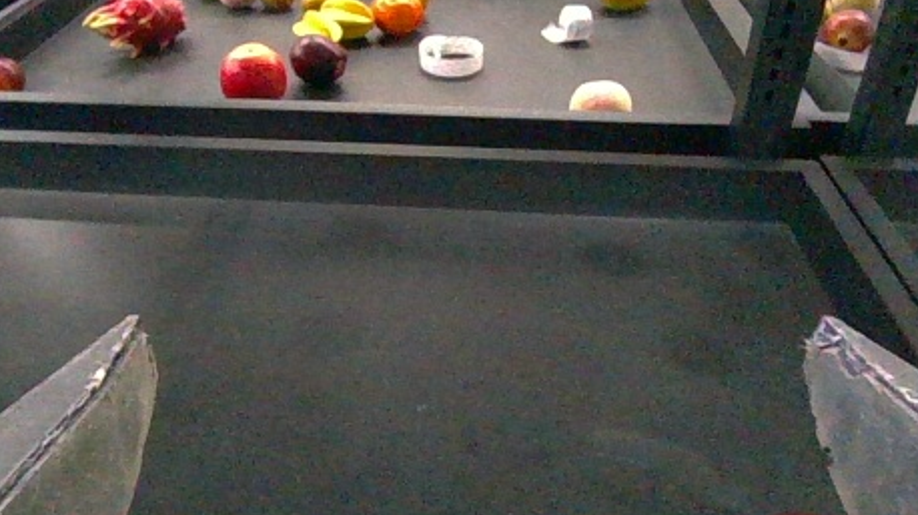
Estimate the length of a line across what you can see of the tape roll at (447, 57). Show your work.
Real size: about 9.5 cm
Edges: (419, 57), (482, 57)
Size in the image = 482 - 419 = 63 px
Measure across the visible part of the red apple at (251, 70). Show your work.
Real size: about 8.8 cm
Edges: (221, 70), (285, 70)
Size in the image = 285 - 221 = 64 px
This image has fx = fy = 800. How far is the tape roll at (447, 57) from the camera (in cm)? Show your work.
Distance = focal length * real size / size in the image = 800 * 9.5 / 63 = 120.6 cm
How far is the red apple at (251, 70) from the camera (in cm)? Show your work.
Distance = focal length * real size / size in the image = 800 * 8.8 / 64 = 110.0 cm
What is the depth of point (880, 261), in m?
0.721
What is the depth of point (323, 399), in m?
0.672
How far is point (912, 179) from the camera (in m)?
0.850
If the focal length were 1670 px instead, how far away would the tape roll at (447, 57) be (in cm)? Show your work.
Distance = focal length * real size / size in the image = 1670 * 9.5 / 63 = 251.8 cm
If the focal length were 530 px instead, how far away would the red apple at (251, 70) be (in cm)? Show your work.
Distance = focal length * real size / size in the image = 530 * 8.8 / 64 = 72.9 cm
